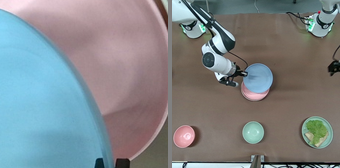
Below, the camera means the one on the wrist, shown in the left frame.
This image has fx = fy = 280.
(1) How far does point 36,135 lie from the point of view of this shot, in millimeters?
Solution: 211 millimeters.
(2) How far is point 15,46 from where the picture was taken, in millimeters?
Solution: 194 millimeters.
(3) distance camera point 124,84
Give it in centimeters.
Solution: 22.7 centimeters.
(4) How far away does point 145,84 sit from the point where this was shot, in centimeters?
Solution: 21.7 centimeters.
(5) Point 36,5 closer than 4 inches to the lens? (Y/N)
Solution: N.
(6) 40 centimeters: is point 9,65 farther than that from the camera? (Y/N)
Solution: N.
